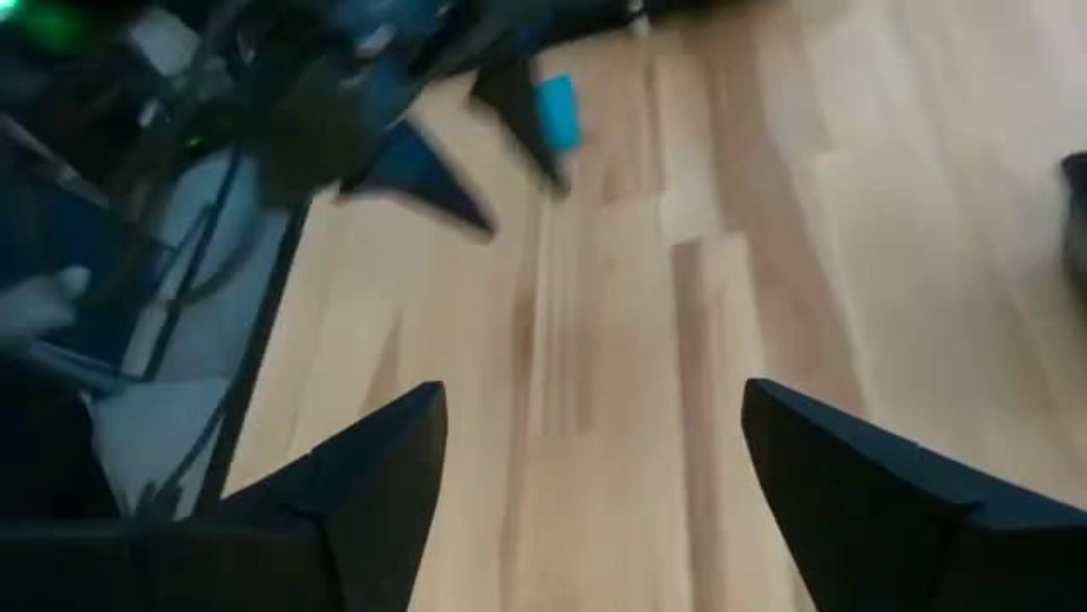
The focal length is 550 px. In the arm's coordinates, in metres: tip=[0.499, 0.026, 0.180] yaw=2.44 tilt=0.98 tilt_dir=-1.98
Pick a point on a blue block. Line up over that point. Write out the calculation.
Blue block: at (556, 99)
Spot straight below the gripper: (733, 546)
Offset right in the image ≈ -0.073 m
Offset up in the image ≈ 0.310 m
Image right, in the arm's axes = (cos(yaw), sin(yaw)) = (cos(2.44), sin(2.44)) = (-0.764, 0.645)
Image up, in the arm's axes = (-sin(yaw), cos(yaw)) = (-0.645, -0.764)
Move = offset right * image right + offset up * image up = -0.073 * (-0.764, 0.645) + 0.310 * (-0.645, -0.764) = (-0.144, -0.284) m
Target = tip + move = (0.499, 0.026) + (-0.144, -0.284) = (0.355, -0.258) m
Distance to move = sqrt((-0.144)^2 + (-0.284)^2) = 0.318 m
Lined up to begin with (within 0.02 m)? 0.318 >= 0.02, so no
